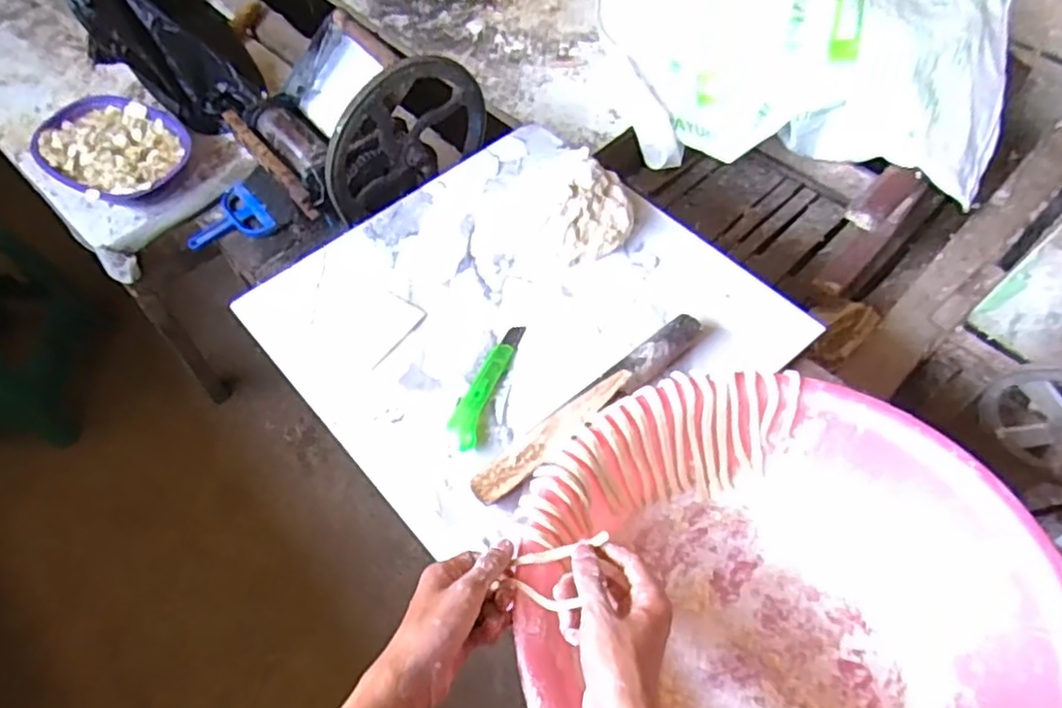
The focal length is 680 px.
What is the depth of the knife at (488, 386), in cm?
74.6
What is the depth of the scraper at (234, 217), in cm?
120.6
